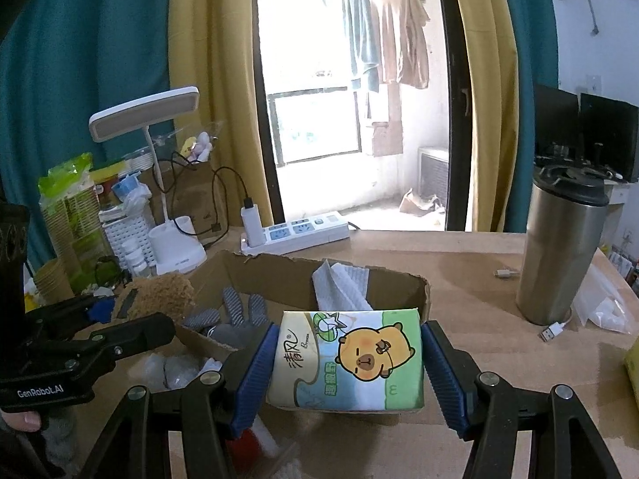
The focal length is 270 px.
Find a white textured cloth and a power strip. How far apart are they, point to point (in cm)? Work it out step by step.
White textured cloth: pixel (339, 285), depth ≈ 25.9 cm
Power strip: pixel (309, 232), depth ≈ 45.5 cm
Gap across the image ≈ 8.7 cm
Depth gap = 45.5 − 25.9 = 19.6 cm
Total distance = √(gap across the image² + depth gap²) = √(8.7² + 19.6²) = 21.4 cm
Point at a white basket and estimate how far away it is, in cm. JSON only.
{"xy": [138, 226], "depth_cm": 39.6}
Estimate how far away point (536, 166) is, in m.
0.901
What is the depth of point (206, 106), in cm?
52.5
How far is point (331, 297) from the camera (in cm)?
26.8
